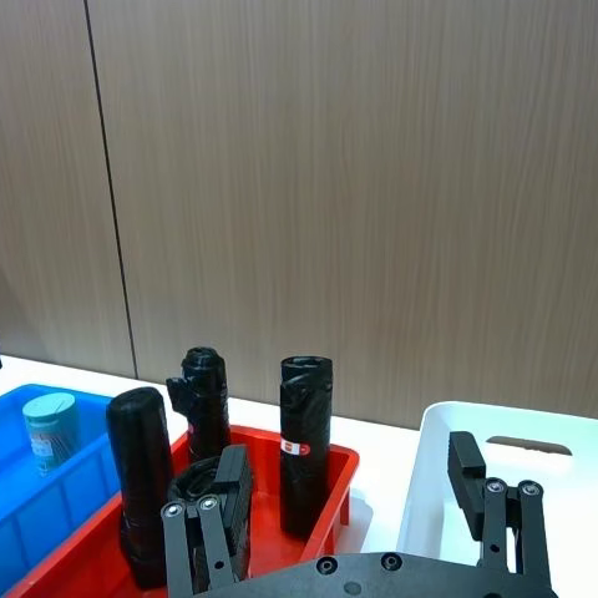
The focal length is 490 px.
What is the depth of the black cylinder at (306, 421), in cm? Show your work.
Physical size ≈ 16.4 cm
Endpoints: (306, 356), (306, 536)
Apparent size = 536 − 356 = 180 px
Distance = focal length × physical size / apparent size = 490 × 16.4 / 180 = 44.6 cm
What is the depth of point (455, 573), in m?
0.10
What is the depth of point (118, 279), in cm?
69.7
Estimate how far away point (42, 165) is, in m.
0.68
